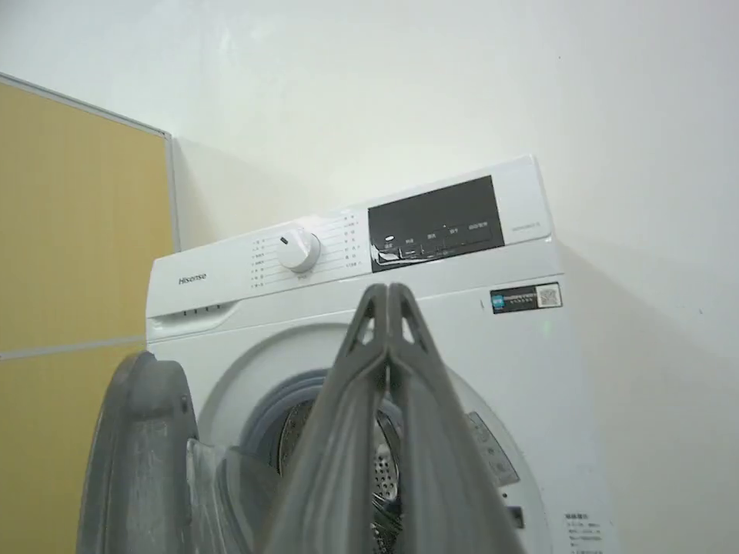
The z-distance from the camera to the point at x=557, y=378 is 366 millimeters.
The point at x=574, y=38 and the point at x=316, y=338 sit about 845 millimeters from each other.
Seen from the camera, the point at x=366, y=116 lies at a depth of 978 millimeters.
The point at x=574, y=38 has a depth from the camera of 788 millimeters.
